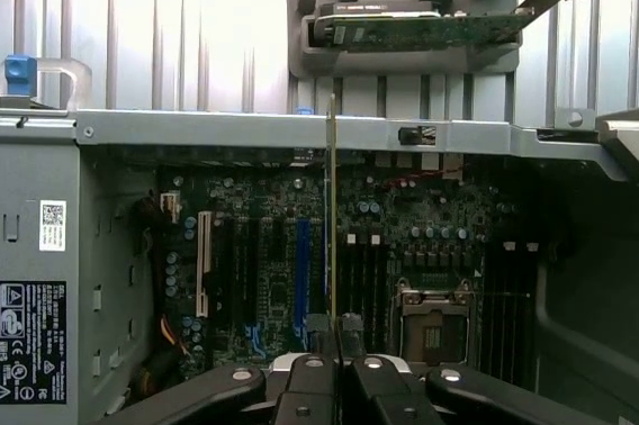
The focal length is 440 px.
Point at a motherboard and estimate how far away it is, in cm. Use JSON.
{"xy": [245, 240], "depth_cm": 37.5}
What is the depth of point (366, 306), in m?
0.381
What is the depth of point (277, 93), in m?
0.387
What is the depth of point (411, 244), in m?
0.384
